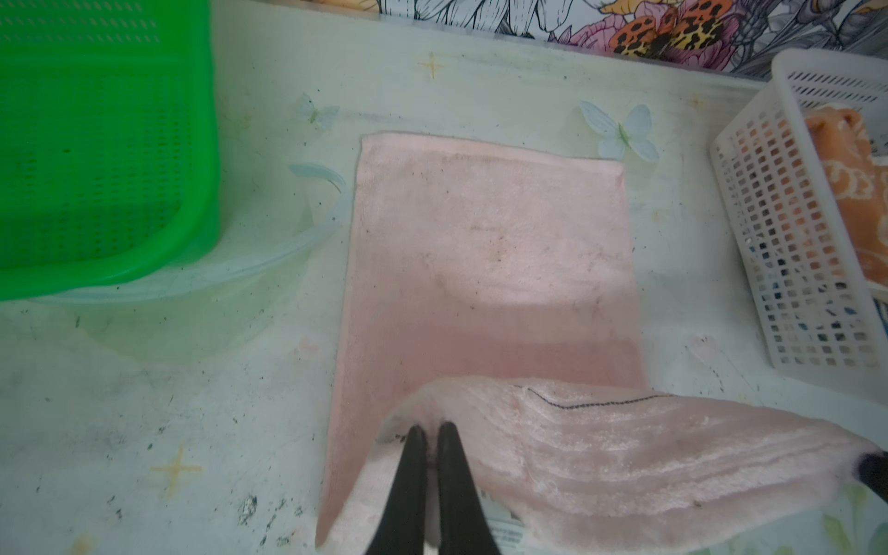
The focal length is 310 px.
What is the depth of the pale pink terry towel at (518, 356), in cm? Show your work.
Actual span ≈ 30.6 cm
Opposite edges: (340, 336), (643, 371)
Apparent span = √((643 − 340)² + (371 − 336)²) = 305 px
Depth = focal length × actual span / apparent span = 310 × 30.6 / 305 = 31.1 cm
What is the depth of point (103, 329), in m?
0.244
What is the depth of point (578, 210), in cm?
35.3
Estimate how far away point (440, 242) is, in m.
0.314
